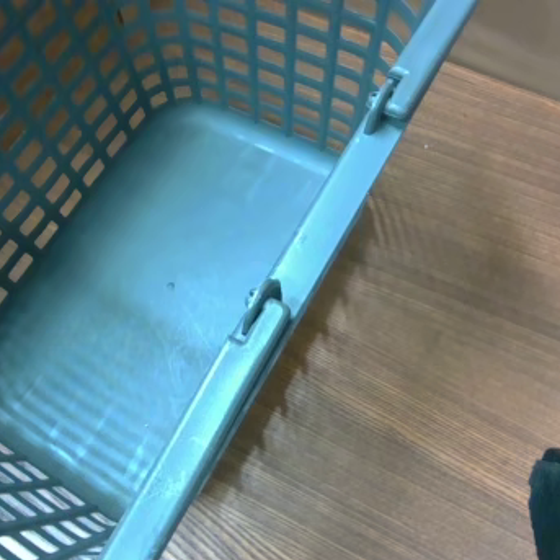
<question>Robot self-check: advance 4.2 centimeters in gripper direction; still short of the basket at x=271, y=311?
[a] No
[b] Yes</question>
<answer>b</answer>
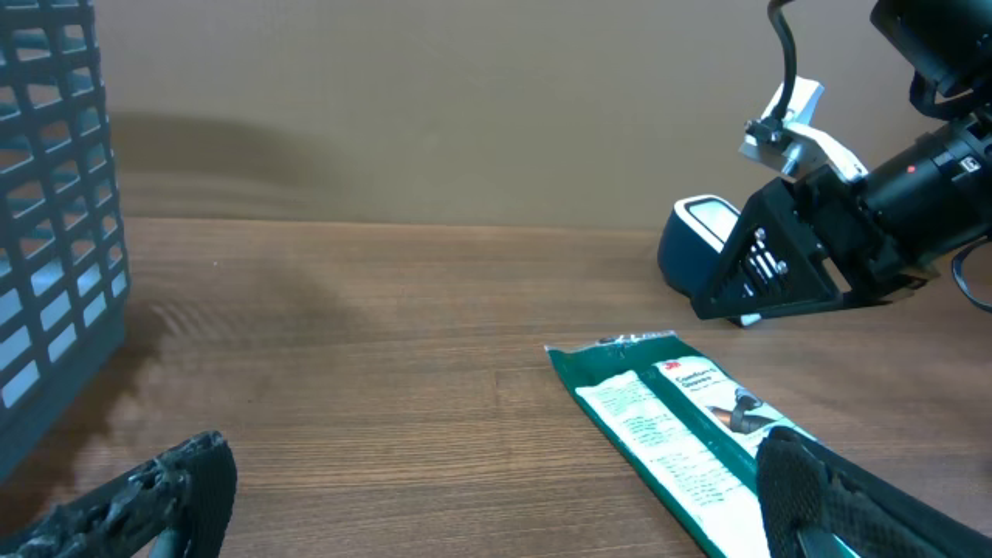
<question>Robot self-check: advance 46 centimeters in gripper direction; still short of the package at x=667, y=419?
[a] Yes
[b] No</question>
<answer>b</answer>
